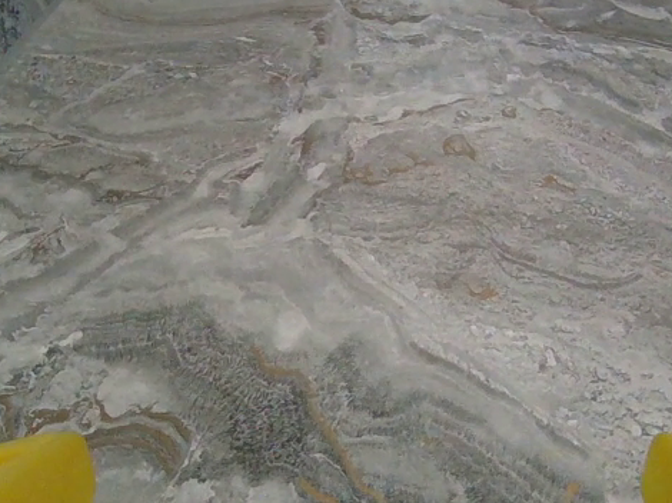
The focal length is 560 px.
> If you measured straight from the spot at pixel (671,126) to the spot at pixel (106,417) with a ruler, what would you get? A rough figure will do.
It's about 25 centimetres.
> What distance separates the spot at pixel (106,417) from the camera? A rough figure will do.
Roughly 17 centimetres.
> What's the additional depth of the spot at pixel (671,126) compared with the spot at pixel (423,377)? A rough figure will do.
I'd say 7 centimetres.
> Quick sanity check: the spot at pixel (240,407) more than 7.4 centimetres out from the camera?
Yes
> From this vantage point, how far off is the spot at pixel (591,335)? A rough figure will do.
Around 18 centimetres.
